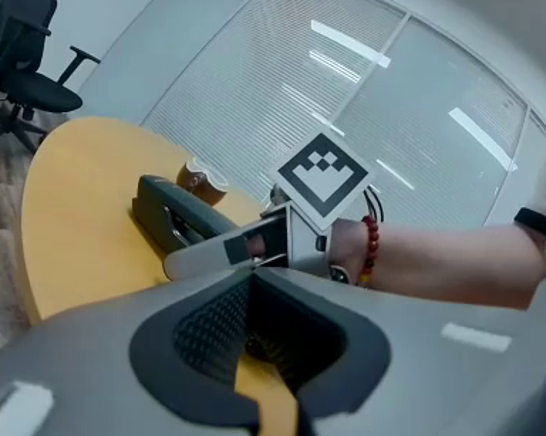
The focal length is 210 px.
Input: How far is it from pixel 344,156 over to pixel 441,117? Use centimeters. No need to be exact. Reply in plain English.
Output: The real-world distance between pixel 344,156 and pixel 441,117 is approximately 137 cm.
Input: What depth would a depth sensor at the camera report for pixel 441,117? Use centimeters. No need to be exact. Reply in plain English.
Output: Pixel 441,117 has a depth from the camera of 101 cm.
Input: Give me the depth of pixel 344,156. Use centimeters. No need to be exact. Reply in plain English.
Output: Measured from the camera, pixel 344,156 is 16 cm away.
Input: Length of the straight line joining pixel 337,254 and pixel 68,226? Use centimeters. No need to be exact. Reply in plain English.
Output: The estimated distance from pixel 68,226 to pixel 337,254 is 23 cm.
